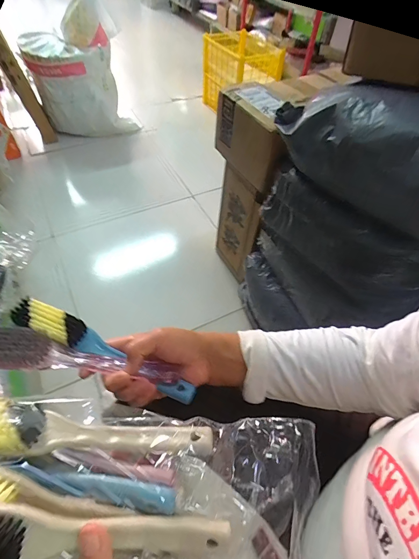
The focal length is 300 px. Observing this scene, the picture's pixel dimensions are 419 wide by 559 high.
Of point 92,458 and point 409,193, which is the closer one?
point 92,458

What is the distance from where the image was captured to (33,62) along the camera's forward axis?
1413mm

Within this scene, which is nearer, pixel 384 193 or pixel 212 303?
pixel 384 193

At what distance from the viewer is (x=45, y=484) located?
0.231 m

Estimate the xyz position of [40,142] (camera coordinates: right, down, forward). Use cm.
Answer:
(-92.7, -75.3, 166.7)

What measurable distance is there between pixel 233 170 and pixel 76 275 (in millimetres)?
913

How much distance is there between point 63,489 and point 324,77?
100.9 centimetres

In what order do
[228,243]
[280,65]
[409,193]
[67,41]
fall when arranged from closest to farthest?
[409,193], [228,243], [67,41], [280,65]

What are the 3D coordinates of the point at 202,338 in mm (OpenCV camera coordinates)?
(-9, 70, 360)

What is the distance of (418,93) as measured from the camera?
0.440 meters

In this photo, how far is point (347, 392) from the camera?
353mm

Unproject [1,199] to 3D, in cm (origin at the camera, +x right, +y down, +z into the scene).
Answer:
(-91.9, -35.2, 134.0)

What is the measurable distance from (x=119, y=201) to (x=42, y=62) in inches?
28.67

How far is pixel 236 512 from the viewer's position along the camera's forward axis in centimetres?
24.2

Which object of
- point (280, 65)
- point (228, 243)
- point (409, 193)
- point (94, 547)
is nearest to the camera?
point (94, 547)

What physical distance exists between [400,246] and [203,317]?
116.4 centimetres

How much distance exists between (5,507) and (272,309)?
67.1cm

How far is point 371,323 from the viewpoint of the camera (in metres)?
0.601

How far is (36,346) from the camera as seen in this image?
0.314 meters

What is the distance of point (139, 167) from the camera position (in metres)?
1.670

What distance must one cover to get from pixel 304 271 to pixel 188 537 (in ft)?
1.707

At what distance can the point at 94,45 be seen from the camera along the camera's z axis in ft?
4.677

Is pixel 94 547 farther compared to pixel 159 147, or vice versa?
pixel 159 147
